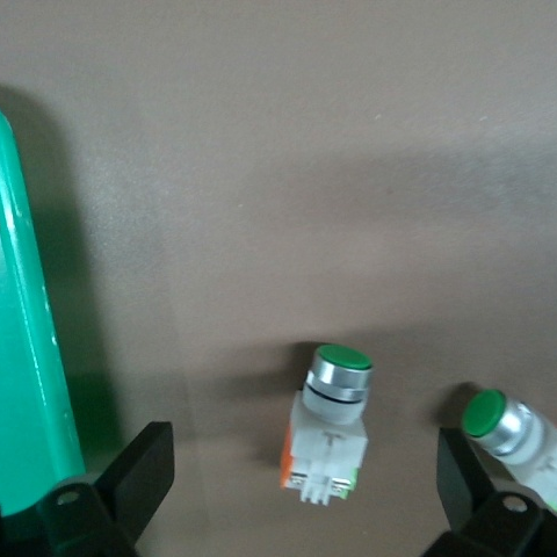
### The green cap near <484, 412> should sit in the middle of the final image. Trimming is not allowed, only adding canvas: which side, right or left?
Right

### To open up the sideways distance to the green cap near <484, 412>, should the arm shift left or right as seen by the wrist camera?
Left

